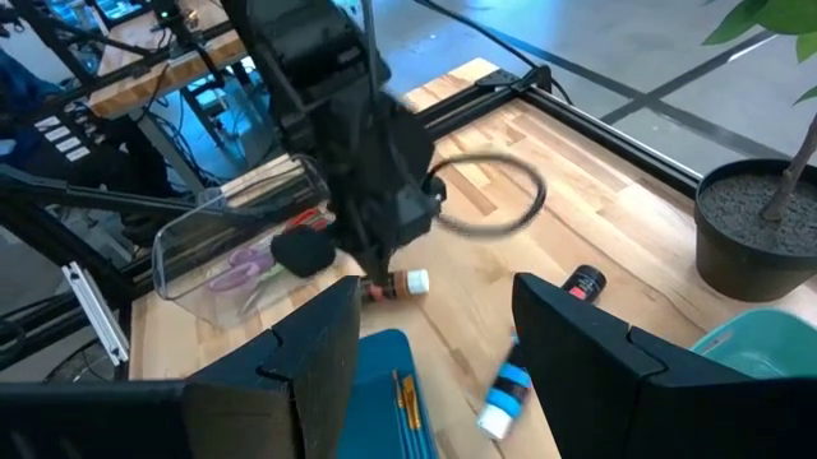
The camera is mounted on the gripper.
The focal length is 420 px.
Query: A person stands in front of the camera, facing it. Which of their hands, right or left, is farther from the paint bottle near <585, 282>?
Result: right
Query: If you push the teal tray near <764, 343> toward the centre of the photo, on which side of it are you, right or left?
Result: right
Query: Using screen coordinates where y increases downward, is the dy needed to move a cursor from the paint bottle near <585, 282> to the white cap near <494, 421> negative or positive?
Result: positive
